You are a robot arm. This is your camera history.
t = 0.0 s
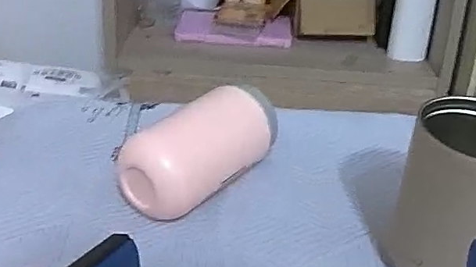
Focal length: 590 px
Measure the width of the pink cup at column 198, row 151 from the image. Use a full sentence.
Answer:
The estimated width of the pink cup at column 198, row 151 is 6.0 cm.
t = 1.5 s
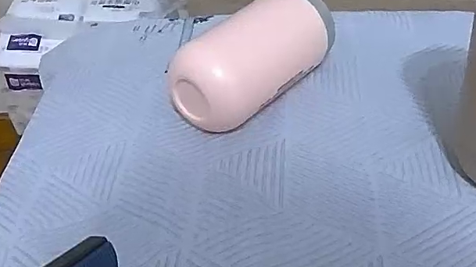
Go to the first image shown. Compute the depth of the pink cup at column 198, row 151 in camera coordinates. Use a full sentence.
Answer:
From the lens, the pink cup at column 198, row 151 is about 36.7 cm away.
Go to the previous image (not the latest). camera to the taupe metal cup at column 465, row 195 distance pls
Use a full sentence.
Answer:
The distance from the camera to the taupe metal cup at column 465, row 195 is 29.6 cm.
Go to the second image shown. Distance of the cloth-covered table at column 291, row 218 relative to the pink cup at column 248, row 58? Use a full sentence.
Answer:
The pink cup at column 248, row 58 and the cloth-covered table at column 291, row 218 are 10.3 cm apart.
